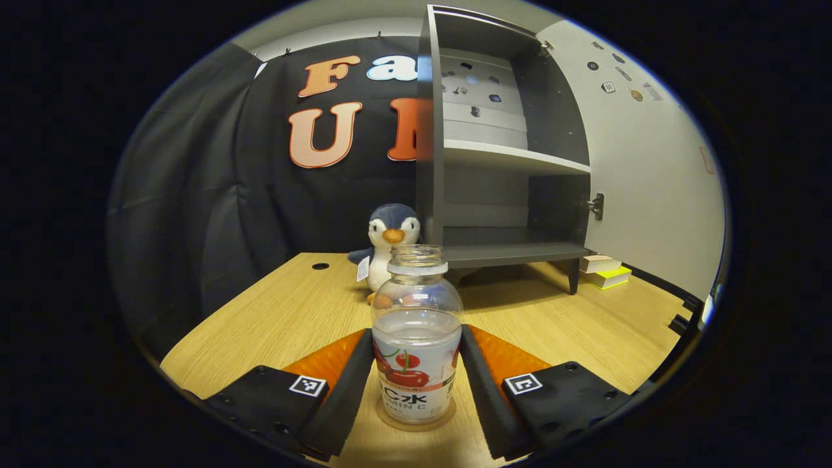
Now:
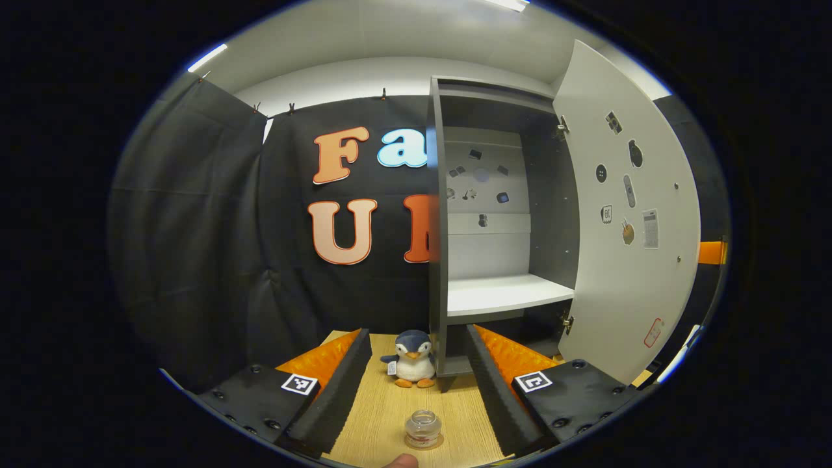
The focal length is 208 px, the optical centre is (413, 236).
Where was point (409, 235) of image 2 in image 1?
[395, 133]
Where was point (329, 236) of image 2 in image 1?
[307, 140]
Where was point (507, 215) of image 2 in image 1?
[500, 112]
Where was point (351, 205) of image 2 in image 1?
[334, 109]
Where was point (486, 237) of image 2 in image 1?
[480, 127]
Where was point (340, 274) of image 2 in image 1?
[315, 181]
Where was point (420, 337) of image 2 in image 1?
[405, 210]
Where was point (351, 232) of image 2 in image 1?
[331, 133]
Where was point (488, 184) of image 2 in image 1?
[479, 87]
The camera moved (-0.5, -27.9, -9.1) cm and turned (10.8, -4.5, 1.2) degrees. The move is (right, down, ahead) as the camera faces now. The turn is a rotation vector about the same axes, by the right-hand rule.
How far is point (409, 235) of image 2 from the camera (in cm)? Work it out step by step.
Same point in image 1: (395, 133)
Lens distortion: too large to triangulate
Depth ≈ 85.1 cm
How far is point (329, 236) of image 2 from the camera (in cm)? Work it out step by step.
Same point in image 1: (307, 140)
Lens distortion: too large to triangulate
Depth ≈ 85.9 cm
